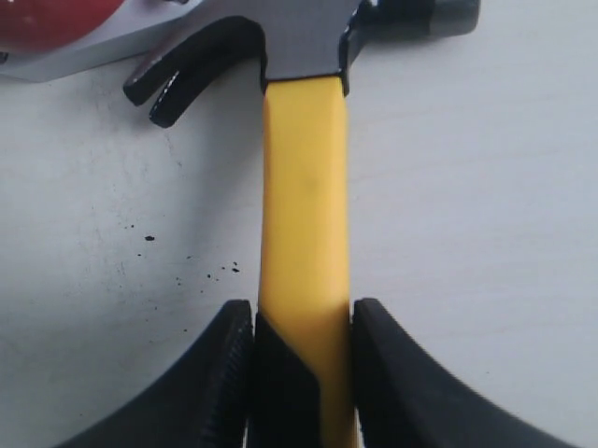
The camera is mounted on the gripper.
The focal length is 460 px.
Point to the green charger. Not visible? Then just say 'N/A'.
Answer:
N/A
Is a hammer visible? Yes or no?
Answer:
yes
